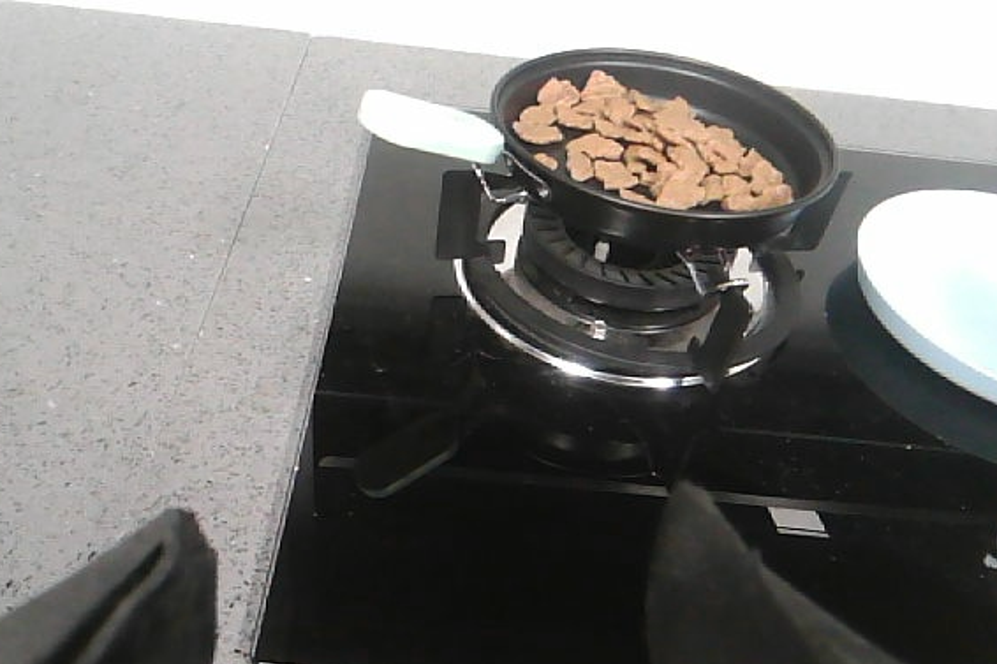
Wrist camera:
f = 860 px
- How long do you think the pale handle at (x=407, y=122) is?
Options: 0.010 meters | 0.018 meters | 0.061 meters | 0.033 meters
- 0.061 meters
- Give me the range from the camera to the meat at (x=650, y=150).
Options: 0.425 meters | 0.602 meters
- 0.425 meters
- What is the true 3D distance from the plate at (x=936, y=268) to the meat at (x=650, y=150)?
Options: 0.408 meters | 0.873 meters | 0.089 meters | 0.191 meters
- 0.191 meters
